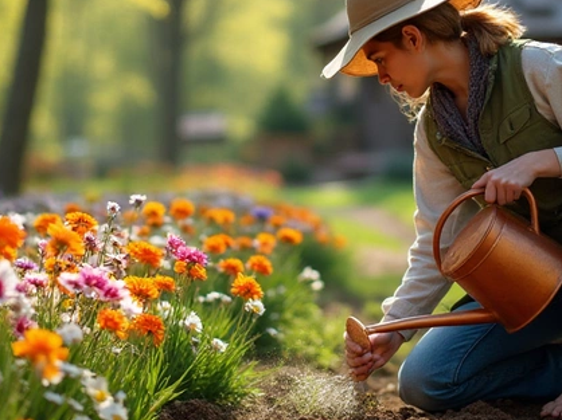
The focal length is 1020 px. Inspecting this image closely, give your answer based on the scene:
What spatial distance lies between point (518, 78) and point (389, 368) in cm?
197

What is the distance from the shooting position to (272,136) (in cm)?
2565

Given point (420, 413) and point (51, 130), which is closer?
point (420, 413)

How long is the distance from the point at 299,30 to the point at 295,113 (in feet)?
68.5

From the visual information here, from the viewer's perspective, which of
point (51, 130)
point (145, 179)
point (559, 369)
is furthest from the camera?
point (51, 130)

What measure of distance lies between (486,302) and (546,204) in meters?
0.47

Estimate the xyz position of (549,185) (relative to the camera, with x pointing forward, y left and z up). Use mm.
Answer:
(3525, -916, 83)

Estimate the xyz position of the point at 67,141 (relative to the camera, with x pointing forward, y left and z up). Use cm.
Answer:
(4340, 909, 293)

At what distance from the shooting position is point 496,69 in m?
3.48

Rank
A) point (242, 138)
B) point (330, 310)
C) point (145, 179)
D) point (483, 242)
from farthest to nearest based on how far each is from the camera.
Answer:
point (242, 138), point (145, 179), point (330, 310), point (483, 242)

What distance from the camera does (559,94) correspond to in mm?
3391

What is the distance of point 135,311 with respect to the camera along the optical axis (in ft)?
8.34

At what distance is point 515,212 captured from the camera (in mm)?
3609

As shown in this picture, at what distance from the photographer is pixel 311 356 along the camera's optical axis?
458cm

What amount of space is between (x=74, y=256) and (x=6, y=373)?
108cm

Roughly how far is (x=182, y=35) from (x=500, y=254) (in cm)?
1939

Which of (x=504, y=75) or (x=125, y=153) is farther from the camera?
(x=125, y=153)

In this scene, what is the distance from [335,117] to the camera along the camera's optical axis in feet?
86.3

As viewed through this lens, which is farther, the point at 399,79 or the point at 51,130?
the point at 51,130

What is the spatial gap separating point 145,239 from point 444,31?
152 centimetres

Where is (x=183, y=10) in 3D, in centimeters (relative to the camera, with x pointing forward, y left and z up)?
(2190, 209, 430)

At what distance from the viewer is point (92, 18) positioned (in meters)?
40.0

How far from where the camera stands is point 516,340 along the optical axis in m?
3.68
